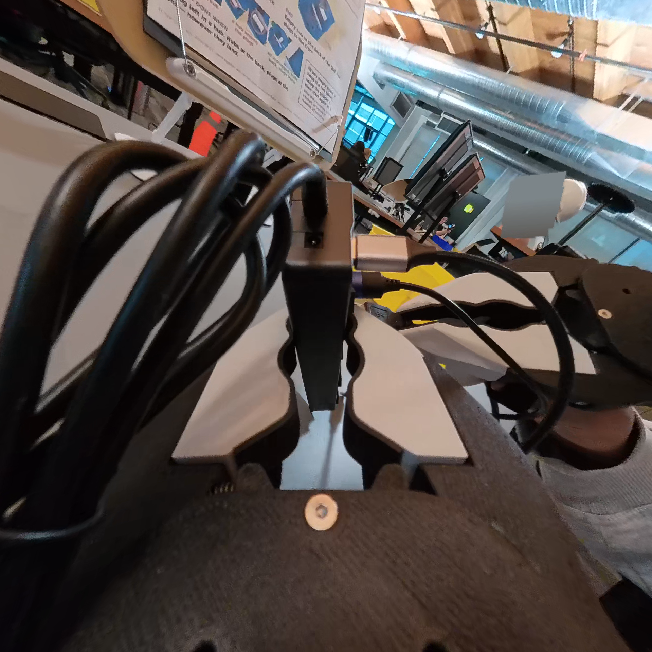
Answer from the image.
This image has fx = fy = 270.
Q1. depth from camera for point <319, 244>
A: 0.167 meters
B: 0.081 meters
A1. B

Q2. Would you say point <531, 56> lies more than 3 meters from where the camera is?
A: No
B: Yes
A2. B

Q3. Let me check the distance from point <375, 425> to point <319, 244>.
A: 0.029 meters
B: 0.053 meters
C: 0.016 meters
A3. B

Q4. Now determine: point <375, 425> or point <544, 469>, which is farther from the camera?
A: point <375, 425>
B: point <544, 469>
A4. B

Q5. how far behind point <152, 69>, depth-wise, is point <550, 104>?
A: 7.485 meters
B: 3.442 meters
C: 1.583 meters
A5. B

